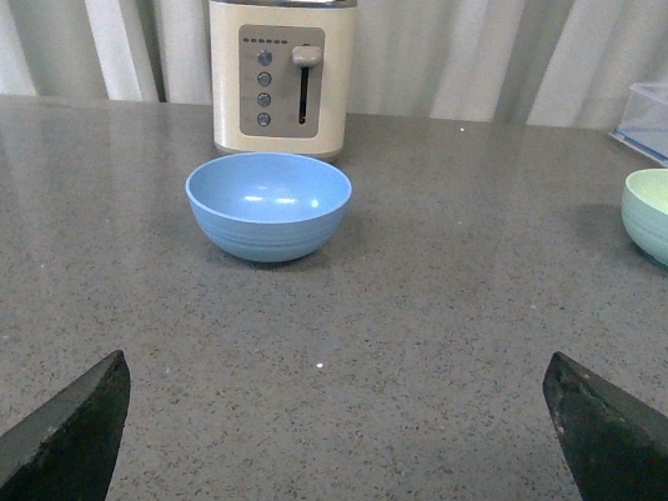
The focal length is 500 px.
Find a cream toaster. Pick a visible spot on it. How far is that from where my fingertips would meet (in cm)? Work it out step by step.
Where the fingertips would meet: at (329, 369), depth: about 10.2 cm
Cream toaster: at (281, 31), depth: about 48.3 cm
Ahead = object depth - fingertip depth = 48.3 - 10.2 = 38.1 cm
Right of the fingertips: about -1.3 cm
Down from the fingertips: about -24.8 cm
Straight-line distance = sqrt(ahead^2 + right^2 + down^2) = sqrt(38.1^2 + (-1.3)^2 + (-24.8)^2) = 45.5 cm
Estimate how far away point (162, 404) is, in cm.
28.1
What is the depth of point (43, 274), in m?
0.382
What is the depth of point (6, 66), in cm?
76.8
